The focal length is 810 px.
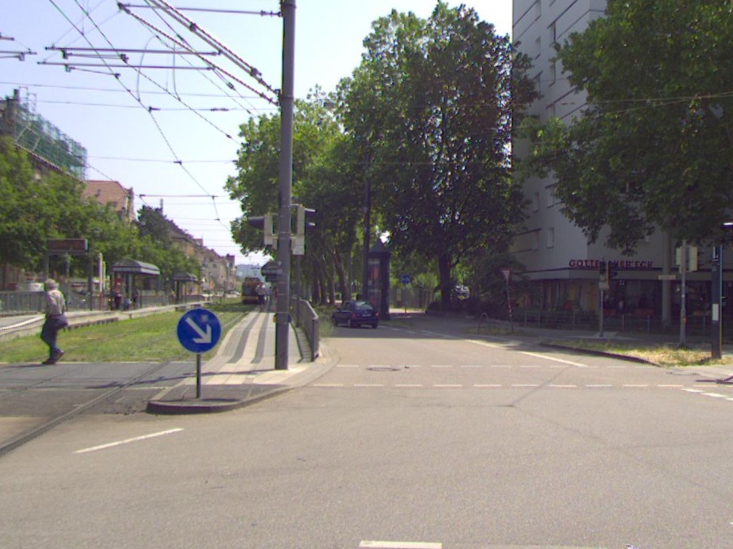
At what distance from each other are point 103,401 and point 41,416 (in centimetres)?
140

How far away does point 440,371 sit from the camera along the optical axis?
16399 millimetres

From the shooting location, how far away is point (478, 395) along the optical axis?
12153 mm

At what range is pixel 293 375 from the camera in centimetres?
1472

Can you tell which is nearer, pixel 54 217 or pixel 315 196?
pixel 315 196

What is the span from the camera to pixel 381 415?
985 centimetres

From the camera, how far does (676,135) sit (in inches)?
1195

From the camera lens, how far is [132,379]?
47.2 ft

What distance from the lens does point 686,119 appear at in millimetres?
30729

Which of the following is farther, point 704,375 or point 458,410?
point 704,375

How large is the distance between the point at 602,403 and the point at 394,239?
144 feet

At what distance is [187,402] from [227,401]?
518mm

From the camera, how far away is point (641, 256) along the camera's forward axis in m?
49.2

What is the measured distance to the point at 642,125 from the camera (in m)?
32.6

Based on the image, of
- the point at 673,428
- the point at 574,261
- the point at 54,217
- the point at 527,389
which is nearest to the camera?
the point at 673,428

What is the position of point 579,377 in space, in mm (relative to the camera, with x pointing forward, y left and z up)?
(15238, -4078, -1902)

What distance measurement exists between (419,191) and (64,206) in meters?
37.6

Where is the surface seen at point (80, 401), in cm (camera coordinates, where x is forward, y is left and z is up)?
(1126, 388, -168)

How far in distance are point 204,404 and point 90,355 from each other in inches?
377

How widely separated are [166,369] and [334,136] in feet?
165

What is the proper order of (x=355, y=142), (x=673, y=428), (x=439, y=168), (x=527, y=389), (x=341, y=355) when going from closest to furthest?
(x=673, y=428)
(x=527, y=389)
(x=341, y=355)
(x=439, y=168)
(x=355, y=142)

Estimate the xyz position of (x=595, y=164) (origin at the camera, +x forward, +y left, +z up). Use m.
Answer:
(33.62, -9.67, 4.49)

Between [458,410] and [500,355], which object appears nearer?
[458,410]
